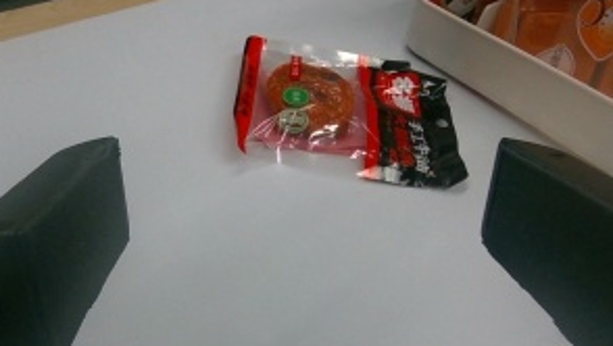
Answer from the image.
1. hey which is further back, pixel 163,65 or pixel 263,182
Pixel 163,65.
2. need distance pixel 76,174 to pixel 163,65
27.2 cm.
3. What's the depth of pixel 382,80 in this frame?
34.0 cm.
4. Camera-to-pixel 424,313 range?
22.9 cm.
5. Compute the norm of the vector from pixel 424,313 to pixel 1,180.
23.6 cm.
